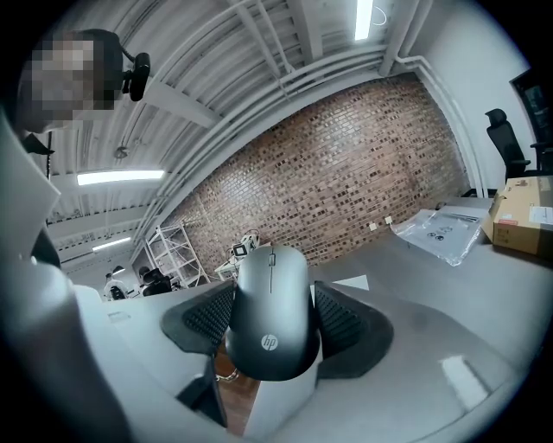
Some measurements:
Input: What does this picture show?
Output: A gripper with dark fingers holds an HP computer mouse in a room with a brick wall, a white beamed ceiling, and a person at the upper left.
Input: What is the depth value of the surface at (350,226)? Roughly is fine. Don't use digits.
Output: Six feet.
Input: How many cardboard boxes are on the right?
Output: Just one.
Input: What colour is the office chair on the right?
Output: The office chair is black.
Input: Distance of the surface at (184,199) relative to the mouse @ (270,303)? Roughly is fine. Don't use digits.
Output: Eleven feet.
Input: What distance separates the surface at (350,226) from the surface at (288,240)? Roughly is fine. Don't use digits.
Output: Three feet.
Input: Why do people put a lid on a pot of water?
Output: A lid traps heat so the water boils faster.
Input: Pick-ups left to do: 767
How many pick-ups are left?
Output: There are 767 pick-ups left to do.
